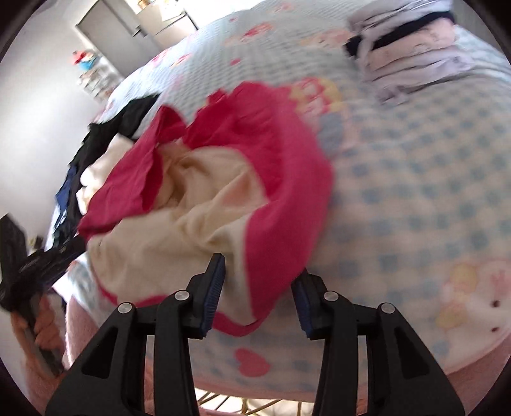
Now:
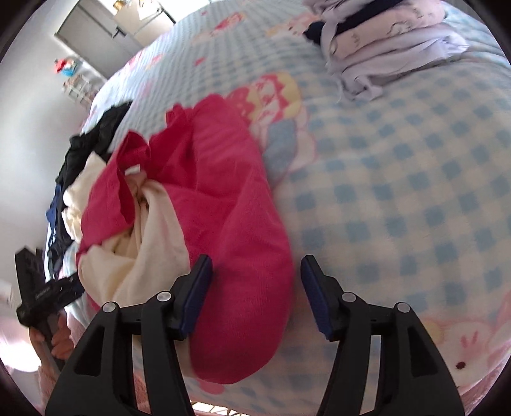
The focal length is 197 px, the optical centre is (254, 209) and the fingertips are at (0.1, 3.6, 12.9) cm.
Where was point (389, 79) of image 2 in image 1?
[412, 89]
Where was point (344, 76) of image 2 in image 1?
[375, 85]
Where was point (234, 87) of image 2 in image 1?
[276, 85]
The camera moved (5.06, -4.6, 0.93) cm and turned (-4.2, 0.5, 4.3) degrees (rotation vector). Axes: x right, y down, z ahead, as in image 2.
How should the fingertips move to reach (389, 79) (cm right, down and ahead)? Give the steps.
Same point in image 1: (412, 89)
Lens distortion: too large to triangulate
Depth ≈ 13.9 cm
Right of the camera ≈ 14.6 cm
Down from the camera ≈ -13.9 cm
Offset = (right, down, depth) - fingertips = (14.6, -13.9, 13.9) - (0.1, 3.6, 12.9) = (14.5, -17.5, 1.0) cm
Between the fingers? no
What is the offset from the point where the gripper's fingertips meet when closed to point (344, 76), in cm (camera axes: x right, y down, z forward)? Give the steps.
Same point in image 1: (375, 85)
Lens distortion: too large to triangulate
Depth ≈ 16.9 cm
Right of the camera ≈ 10.2 cm
Down from the camera ≈ -15.0 cm
Offset = (right, down, depth) - fingertips = (10.2, -15.0, 16.9) - (0.1, 3.6, 12.9) = (10.1, -18.6, 4.0) cm
Between the fingers? no
